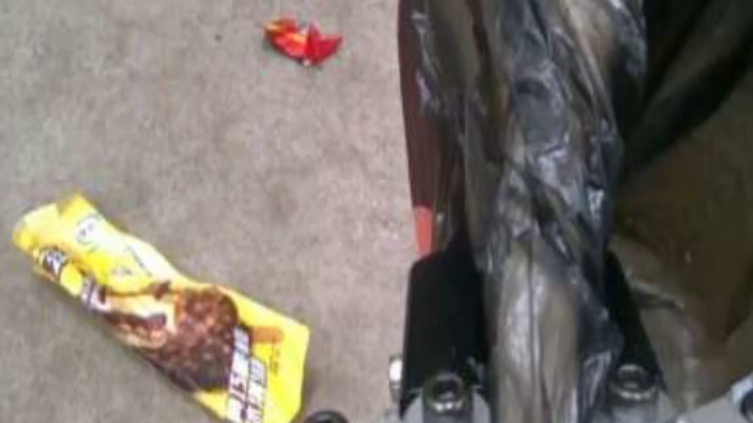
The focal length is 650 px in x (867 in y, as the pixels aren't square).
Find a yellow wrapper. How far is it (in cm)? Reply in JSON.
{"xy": [167, 322], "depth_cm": 43.6}
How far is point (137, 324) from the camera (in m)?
0.43
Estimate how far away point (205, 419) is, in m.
0.43
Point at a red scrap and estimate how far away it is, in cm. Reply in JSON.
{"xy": [304, 40], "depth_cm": 62.9}
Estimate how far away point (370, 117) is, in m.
0.61
